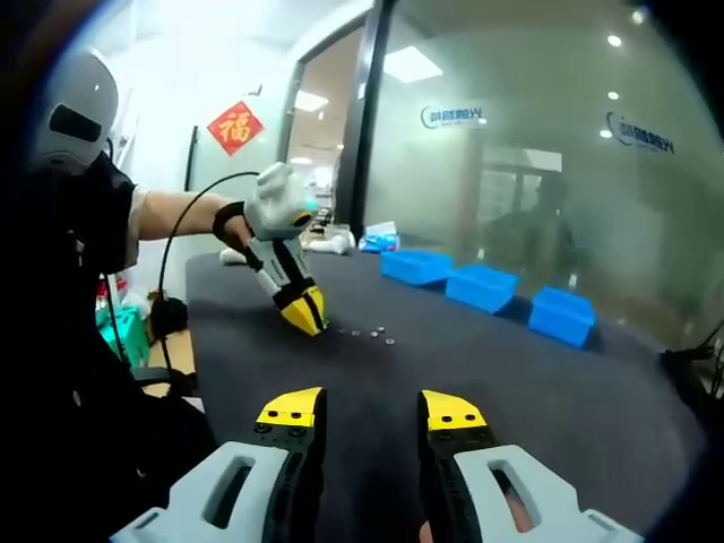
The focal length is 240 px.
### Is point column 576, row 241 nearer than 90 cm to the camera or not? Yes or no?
yes

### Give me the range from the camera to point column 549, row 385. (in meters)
0.195 m

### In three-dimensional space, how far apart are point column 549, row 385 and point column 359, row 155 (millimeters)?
1020 mm

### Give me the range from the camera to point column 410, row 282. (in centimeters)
51.7 cm

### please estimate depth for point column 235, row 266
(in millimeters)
506 mm

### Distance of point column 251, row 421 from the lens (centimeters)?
13.5 cm

